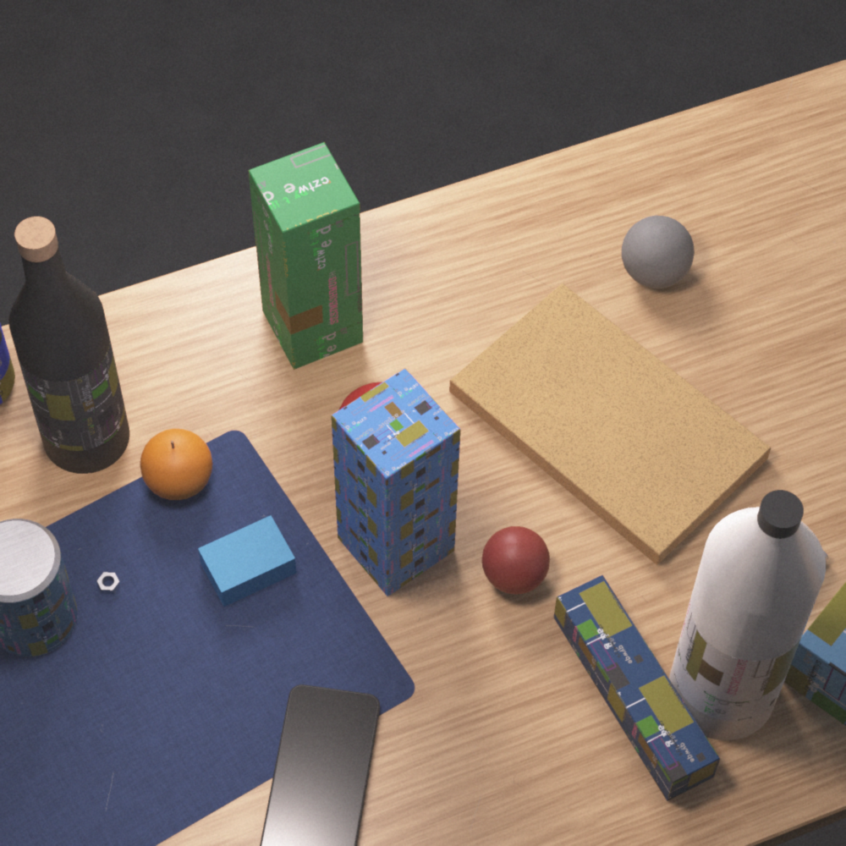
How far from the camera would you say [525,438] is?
5.914 ft

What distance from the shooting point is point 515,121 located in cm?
313.9

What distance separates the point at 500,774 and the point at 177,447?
1.258ft

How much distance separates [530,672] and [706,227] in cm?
48.5

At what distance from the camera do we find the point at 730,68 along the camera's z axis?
3.20 meters

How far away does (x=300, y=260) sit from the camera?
5.661ft

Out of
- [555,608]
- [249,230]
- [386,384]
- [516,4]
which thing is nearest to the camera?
[386,384]

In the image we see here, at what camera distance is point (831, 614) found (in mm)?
1658

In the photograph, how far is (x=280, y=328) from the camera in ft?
6.05

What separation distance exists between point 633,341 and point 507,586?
0.28 metres

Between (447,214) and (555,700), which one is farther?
(447,214)

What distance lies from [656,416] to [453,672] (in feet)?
0.97

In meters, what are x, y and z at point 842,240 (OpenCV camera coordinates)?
(0.390, -0.170, 1.939)

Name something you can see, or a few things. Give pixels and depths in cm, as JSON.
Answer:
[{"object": "box", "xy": [308, 254], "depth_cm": 172.3}, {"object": "bottle", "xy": [747, 615], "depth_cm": 148.9}]

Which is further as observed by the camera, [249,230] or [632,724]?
[249,230]

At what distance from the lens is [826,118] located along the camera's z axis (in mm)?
2014

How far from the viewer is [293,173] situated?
1.71 meters

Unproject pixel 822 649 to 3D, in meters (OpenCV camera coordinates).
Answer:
(0.315, 0.178, 1.642)
